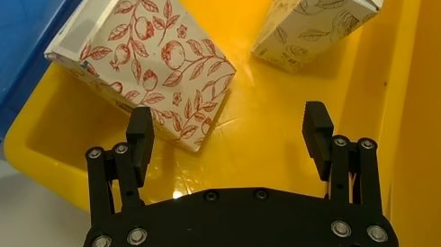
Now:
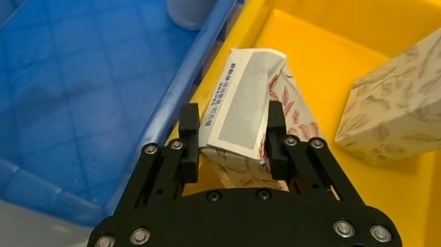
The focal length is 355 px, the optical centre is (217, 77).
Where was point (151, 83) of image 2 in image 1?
hidden
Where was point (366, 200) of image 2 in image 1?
[282, 106]
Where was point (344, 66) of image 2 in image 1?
out of view
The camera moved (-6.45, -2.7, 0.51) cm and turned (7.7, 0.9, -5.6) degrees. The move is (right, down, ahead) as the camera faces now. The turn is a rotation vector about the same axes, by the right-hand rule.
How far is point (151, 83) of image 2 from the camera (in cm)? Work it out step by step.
Match in image 1: hidden, so can't triangulate
Depth by eye: about 27.2 cm
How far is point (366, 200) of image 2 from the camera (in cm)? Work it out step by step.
Match in image 1: (282, 106)
Lens distortion: small
With the camera's turn undone = (282, 106) rotated by (-7.7, -0.9, 5.6) degrees = (272, 161)
Disparity in x = 272 - 366 = -94 px
Pixels from centre = 272 - 217 = 55 px
Depth = (focal length * move right - pixels from centre * move ahead) / disparity = (355 * (-6.45) - 55 * 0.51) / (-94) = (-2289.75 - 28.05) / (-94) = -2317.8 / (-94) = 24.7 cm
